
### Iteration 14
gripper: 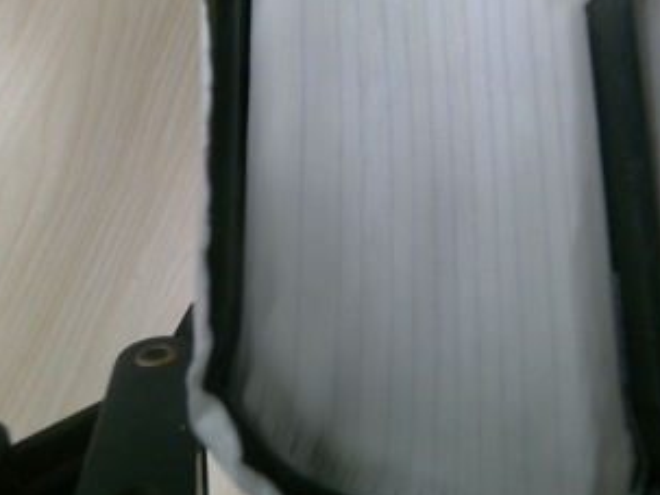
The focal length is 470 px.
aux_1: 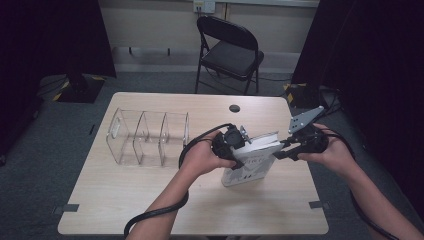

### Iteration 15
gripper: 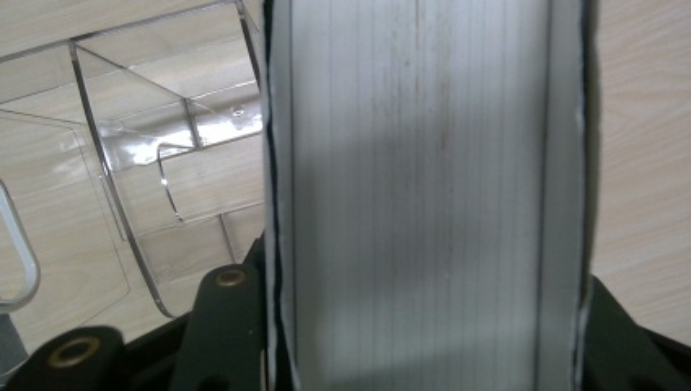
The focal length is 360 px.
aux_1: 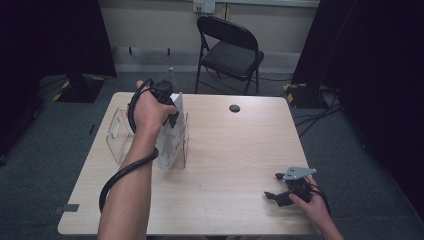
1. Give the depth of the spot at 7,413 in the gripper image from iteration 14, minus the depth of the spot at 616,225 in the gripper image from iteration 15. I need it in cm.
-7.9 cm
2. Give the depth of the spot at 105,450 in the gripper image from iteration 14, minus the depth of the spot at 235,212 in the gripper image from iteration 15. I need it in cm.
-23.7 cm
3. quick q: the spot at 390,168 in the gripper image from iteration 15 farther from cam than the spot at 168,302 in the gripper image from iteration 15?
Nope
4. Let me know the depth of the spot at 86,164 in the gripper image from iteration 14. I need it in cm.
26.8 cm
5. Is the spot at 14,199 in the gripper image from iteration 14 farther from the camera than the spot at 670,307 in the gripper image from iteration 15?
Nope
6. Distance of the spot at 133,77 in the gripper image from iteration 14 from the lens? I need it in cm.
28.2 cm
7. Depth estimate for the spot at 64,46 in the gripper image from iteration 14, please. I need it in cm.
28.6 cm
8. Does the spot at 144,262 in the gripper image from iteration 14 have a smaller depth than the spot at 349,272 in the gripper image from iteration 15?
Nope
